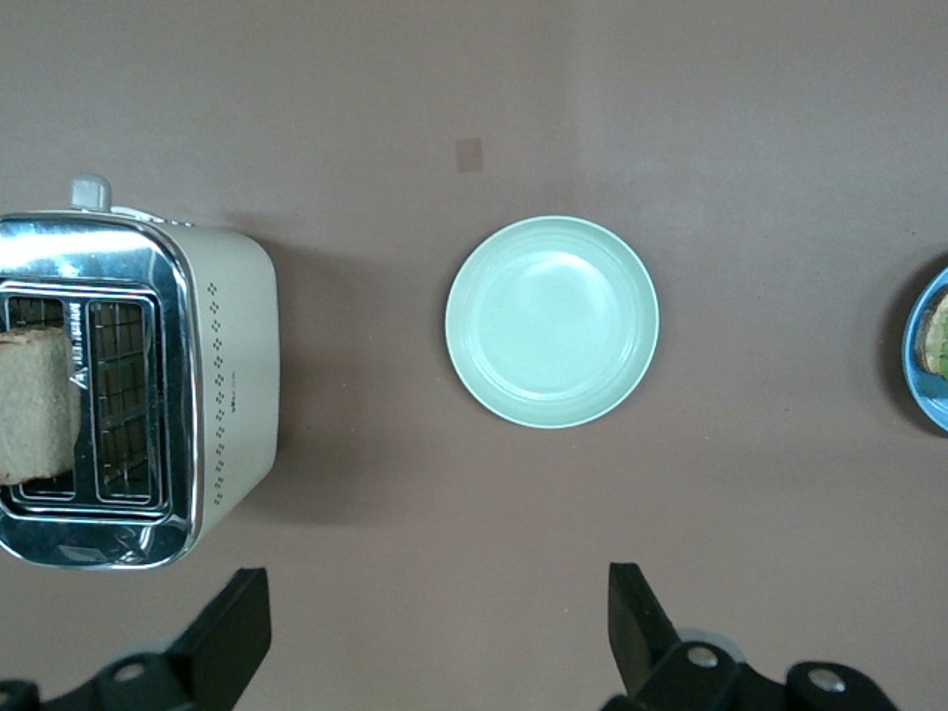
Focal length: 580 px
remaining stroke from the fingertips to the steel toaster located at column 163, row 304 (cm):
21
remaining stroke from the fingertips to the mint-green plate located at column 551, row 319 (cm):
39
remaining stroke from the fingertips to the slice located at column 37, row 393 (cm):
21
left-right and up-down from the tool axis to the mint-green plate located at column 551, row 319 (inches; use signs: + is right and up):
[3, 3]
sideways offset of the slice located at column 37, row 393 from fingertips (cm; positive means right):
-28
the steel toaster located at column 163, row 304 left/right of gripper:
left
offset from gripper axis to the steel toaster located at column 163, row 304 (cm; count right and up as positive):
[-19, 8]
